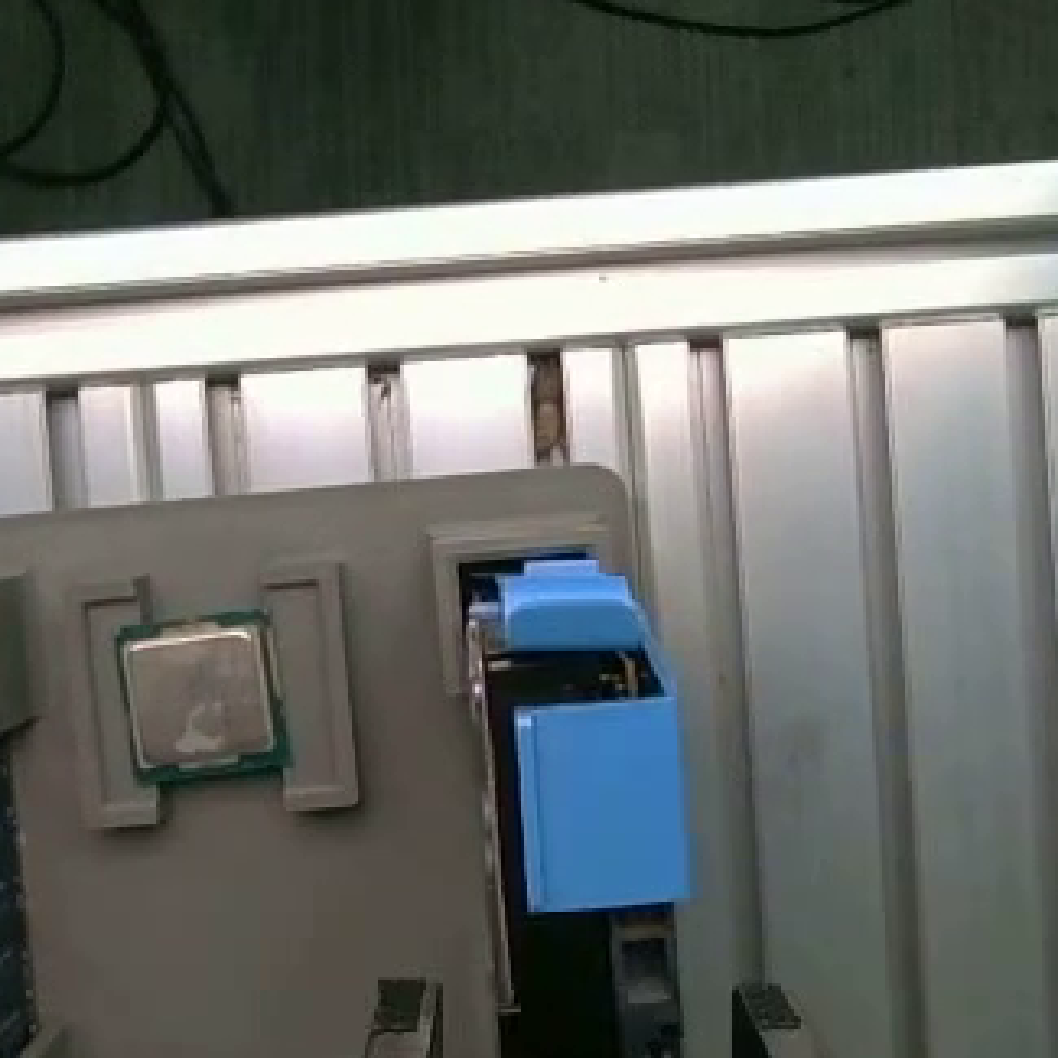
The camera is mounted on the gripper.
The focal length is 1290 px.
| the processor chip observed depth | 12 inches |
